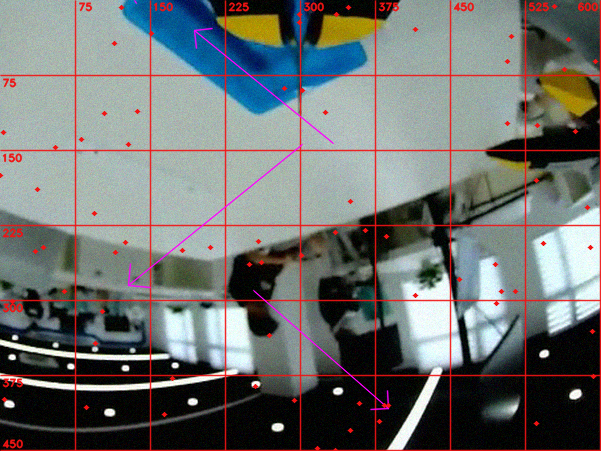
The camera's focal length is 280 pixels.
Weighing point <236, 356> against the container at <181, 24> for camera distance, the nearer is the container at <181, 24>.
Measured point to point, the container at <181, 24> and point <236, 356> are 5.72 metres apart.
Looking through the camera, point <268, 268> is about 2.07 metres away.
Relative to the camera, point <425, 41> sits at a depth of 0.24 metres.
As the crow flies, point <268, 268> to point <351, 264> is 0.66 metres.
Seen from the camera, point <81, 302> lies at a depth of 3.66 metres.
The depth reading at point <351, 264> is 2.21 metres.
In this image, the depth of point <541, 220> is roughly 2.84 metres.
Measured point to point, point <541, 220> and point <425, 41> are 4.13 metres apart.
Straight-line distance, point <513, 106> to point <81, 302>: 5.59 metres.
